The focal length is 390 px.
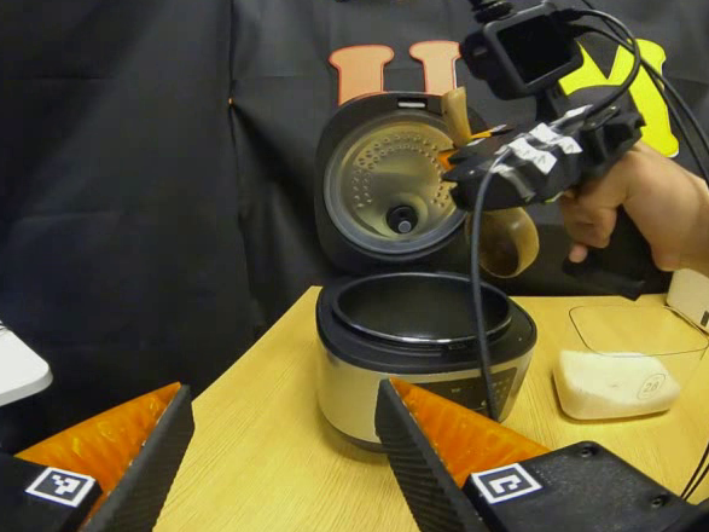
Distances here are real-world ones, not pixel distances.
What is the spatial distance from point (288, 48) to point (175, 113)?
33.6 centimetres

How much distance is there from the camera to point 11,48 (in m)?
0.41

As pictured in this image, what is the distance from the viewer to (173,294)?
860mm

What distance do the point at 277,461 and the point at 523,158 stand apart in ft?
1.16

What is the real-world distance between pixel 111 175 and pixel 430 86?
2.413 ft

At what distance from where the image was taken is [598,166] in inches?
8.57

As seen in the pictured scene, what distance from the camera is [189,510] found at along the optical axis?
241mm

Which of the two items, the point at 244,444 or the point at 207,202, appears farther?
the point at 207,202

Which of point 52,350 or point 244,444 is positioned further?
point 52,350

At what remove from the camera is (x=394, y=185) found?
444mm

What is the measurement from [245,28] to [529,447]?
1.10 meters

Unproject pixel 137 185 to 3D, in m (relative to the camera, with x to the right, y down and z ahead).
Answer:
(-0.483, -0.199, 0.739)

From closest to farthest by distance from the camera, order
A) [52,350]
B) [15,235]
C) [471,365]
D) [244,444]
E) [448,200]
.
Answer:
[471,365], [244,444], [448,200], [15,235], [52,350]

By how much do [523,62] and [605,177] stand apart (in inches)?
4.52

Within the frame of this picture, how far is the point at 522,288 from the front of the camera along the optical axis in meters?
0.78

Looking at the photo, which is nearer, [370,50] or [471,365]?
[471,365]

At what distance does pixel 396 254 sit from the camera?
0.47 meters

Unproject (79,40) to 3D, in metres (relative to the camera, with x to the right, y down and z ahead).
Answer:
(-0.579, -0.549, 0.527)

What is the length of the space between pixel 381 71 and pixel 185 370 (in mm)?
979

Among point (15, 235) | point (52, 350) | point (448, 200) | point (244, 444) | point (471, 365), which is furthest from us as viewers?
point (52, 350)

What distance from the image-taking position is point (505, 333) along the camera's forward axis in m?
0.33

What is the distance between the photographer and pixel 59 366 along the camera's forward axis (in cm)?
68.5

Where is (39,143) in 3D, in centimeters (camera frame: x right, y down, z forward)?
(-65.0, -27.9, 55.8)
